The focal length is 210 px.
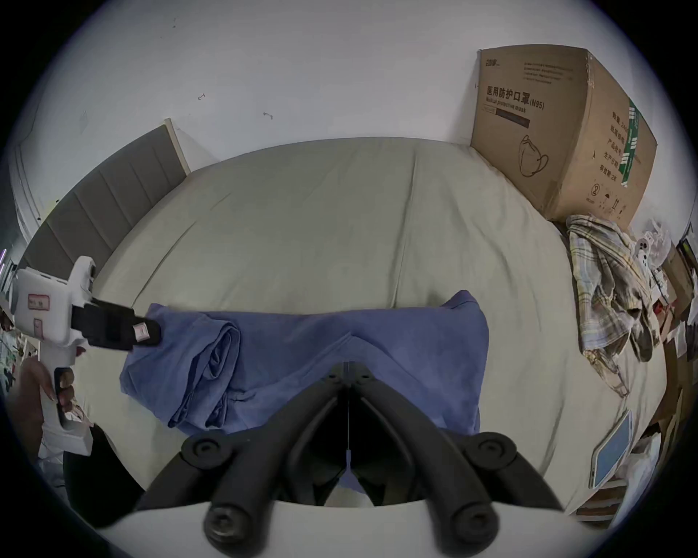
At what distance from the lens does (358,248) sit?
30.5 cm

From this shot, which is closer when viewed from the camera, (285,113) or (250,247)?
(250,247)

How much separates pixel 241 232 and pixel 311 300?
22.9cm

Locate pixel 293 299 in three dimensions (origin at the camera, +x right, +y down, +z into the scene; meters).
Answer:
(-0.070, 0.025, 0.255)

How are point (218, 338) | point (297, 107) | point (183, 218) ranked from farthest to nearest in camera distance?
point (297, 107), point (183, 218), point (218, 338)

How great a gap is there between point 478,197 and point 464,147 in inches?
20.43

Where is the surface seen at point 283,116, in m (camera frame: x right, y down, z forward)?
(-0.296, -0.731, 0.708)

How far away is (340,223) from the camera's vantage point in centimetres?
34.7

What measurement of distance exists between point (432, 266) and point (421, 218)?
0.117 metres

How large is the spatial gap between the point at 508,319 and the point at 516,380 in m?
0.080

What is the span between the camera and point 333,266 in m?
0.285

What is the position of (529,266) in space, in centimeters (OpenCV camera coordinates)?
(30.5, -2.2, 26.2)

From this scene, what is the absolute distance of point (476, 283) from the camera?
249 millimetres

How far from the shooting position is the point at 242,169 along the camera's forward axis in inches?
25.07

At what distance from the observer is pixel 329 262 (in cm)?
29.0

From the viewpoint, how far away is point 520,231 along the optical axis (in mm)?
318

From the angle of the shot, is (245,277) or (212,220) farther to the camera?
(212,220)

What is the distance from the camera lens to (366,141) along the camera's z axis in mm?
705

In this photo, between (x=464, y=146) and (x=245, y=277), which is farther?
(x=464, y=146)

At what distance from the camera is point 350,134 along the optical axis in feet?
2.534

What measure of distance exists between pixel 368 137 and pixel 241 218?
685 mm

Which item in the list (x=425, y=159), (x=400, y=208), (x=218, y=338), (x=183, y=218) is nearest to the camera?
(x=218, y=338)

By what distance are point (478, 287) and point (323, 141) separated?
84.2 cm
